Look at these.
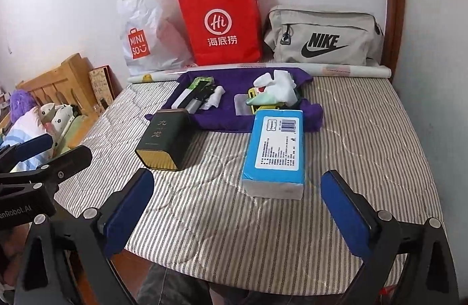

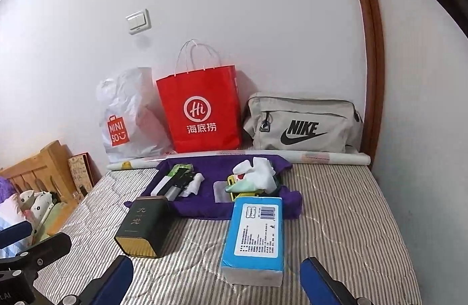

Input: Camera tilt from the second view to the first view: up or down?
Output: down
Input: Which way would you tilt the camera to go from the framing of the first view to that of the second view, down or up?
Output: up
